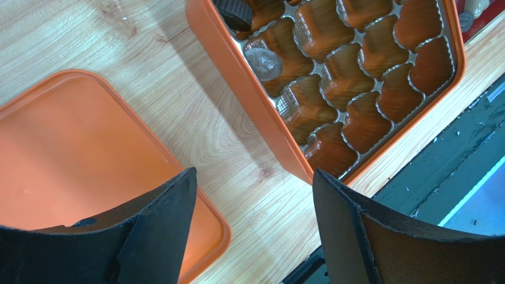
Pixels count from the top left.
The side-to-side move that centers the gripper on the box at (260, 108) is 0.3 cm to the right.
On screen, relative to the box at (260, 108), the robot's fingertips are lower.
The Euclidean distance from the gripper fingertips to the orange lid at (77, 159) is 13.0 cm.
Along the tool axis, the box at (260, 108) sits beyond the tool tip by 5.5 cm.
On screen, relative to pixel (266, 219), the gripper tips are higher.
